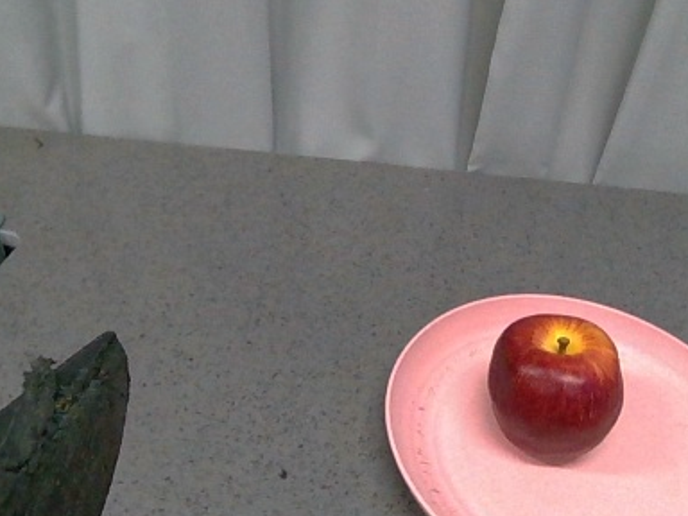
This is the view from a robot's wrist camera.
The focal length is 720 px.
Q: is the point at 122,491 further away than 30 inches from cam
Return a boolean.
A: false
Q: Could you estimate how far the point at 357,490 is from the camera? Reply in plain English.
A: I'd estimate 16.3 inches.
Q: What distance separates the point at 74,262 from the camera? Reply in plain English.
A: Depth: 23.2 inches.
Q: Along the viewing direction, how far away is the point at 601,149? Reply in plain English.
A: Roughly 28.3 inches from the viewpoint.
Q: Find the distance between the point at 567,448 and the camera. Reply in plain English.
A: 15.9 inches from the camera.
Q: depth of the point at 486,484
Reply in plain English.
A: Roughly 16.4 inches.
